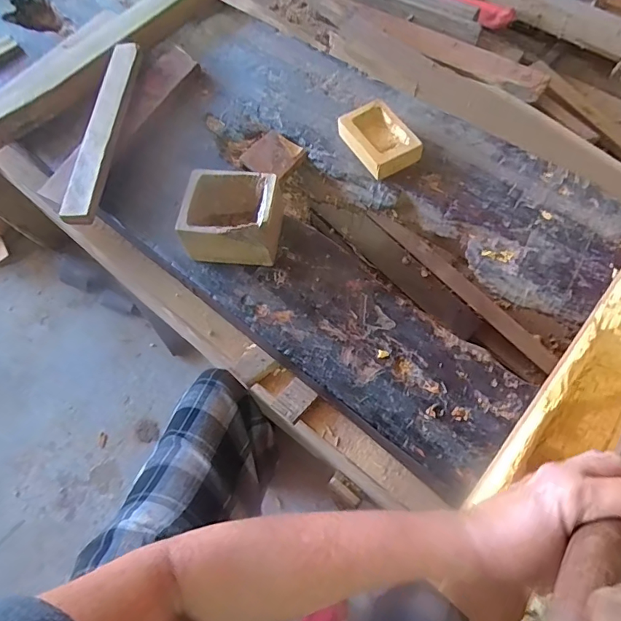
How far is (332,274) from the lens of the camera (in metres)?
0.50

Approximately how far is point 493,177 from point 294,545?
0.47 meters

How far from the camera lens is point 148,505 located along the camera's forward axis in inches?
19.15

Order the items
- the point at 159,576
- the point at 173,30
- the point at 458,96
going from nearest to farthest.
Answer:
the point at 159,576, the point at 173,30, the point at 458,96

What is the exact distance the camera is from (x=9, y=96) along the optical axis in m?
0.64

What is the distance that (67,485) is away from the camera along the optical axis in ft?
3.57

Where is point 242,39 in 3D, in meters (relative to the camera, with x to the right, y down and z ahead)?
(-0.105, -0.417, 0.692)

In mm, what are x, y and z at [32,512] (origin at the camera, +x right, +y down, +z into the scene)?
(-670, 485, 1083)

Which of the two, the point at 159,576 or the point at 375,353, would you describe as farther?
the point at 375,353

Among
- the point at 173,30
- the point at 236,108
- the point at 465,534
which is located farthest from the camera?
the point at 173,30

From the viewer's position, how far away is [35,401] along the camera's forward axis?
1.17m

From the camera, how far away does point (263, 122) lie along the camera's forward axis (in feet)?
2.03

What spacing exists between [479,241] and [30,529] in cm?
119.7

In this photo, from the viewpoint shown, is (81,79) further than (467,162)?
Yes

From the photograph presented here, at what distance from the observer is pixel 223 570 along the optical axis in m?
0.28

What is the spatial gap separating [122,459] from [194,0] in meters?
1.00

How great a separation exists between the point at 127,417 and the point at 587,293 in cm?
105.0

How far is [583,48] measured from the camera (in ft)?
3.59

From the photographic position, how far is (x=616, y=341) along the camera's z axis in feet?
1.40

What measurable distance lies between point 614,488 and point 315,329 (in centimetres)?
28.3

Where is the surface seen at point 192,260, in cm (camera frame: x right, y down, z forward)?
(-13.6, -5.7, 51.6)

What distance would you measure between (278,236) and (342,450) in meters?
0.25

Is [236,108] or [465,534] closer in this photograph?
[465,534]
